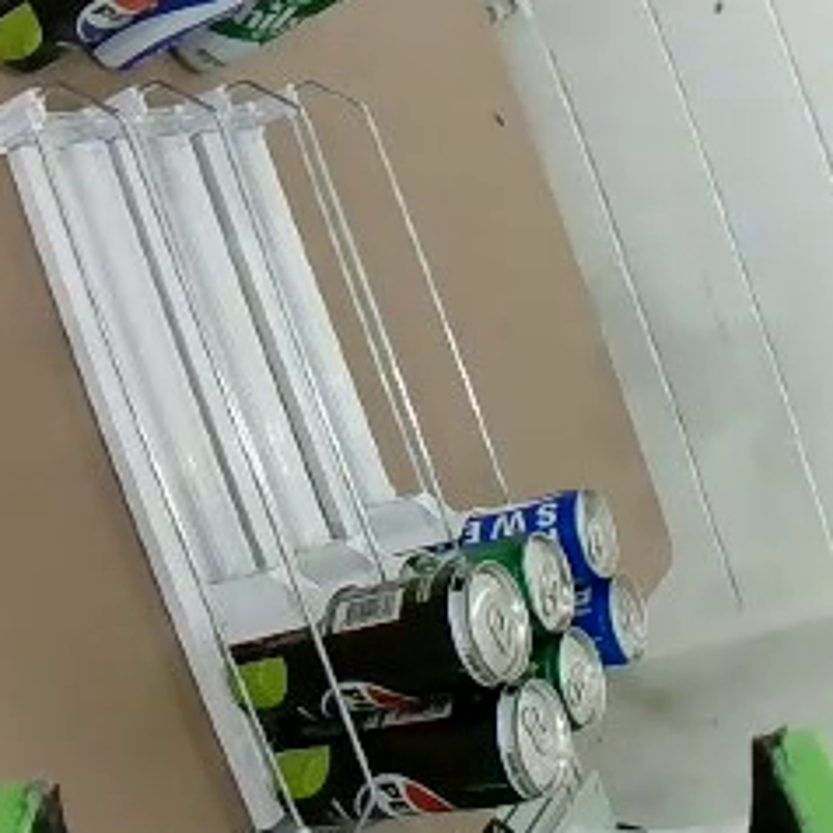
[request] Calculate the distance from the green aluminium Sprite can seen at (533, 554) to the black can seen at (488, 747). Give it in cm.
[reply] 11.0cm.
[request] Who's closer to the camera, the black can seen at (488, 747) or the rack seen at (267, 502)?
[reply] The black can.
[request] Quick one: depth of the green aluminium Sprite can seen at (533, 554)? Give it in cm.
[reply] 60.4cm.
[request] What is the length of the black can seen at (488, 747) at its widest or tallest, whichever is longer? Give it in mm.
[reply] 133mm.
